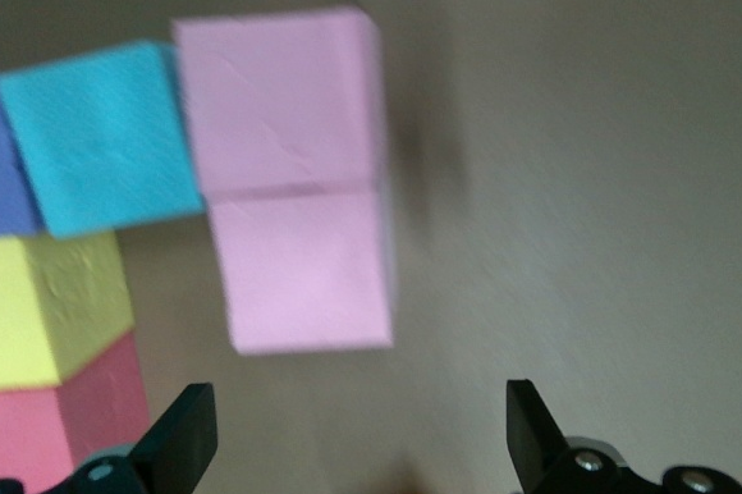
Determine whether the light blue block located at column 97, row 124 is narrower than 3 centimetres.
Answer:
no
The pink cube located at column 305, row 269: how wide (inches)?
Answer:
Probably around 2.4 inches.
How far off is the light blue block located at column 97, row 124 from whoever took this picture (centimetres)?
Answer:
Somewhere near 17.0 centimetres.
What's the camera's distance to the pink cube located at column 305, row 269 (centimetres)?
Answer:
It's about 18.0 centimetres away.
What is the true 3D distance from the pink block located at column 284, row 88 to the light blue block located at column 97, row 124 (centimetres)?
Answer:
Around 6.7 centimetres, point to point.
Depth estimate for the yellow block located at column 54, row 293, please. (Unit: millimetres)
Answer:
It's about 197 millimetres away.
